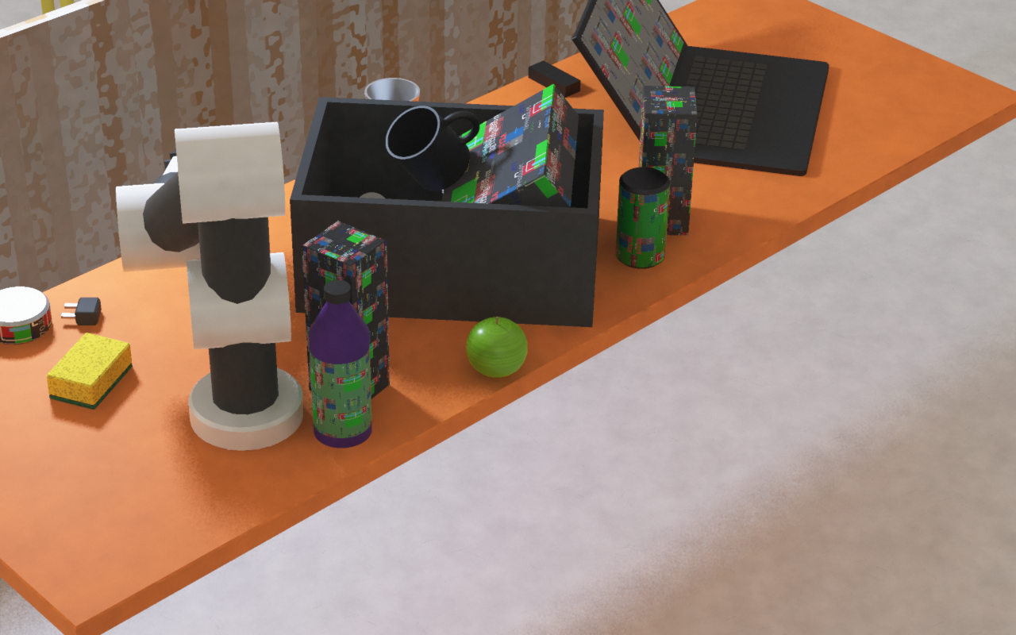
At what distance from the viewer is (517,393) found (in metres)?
2.617

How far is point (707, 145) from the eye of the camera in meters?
3.055

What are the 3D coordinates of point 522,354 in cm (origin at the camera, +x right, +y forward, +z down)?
(1.8, 258.5, 4.5)

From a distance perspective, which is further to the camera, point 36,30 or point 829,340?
point 829,340

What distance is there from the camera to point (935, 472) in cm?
354.5

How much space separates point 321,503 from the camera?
244.0 centimetres

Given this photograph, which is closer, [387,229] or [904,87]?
[387,229]

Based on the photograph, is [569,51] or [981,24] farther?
[981,24]

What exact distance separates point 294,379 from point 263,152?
1.223ft

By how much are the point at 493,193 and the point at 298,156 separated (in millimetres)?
887

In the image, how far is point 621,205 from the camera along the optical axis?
2.773m

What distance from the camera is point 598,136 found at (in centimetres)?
275.9

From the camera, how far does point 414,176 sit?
8.926ft

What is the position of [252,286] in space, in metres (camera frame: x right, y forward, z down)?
(-0.286, 2.382, -0.034)

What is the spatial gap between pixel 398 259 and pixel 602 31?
1.907 feet

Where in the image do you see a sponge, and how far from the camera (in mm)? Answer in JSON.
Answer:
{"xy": [89, 371], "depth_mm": 2550}

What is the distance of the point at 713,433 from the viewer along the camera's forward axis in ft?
11.885

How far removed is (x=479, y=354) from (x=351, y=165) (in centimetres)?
43.2
